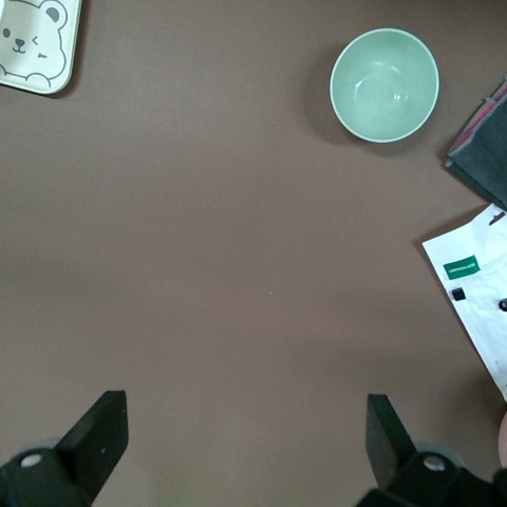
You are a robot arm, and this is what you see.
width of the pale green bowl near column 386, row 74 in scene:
12.0 centimetres
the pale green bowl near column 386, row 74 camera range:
48.5 centimetres
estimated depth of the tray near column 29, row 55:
49.8 centimetres
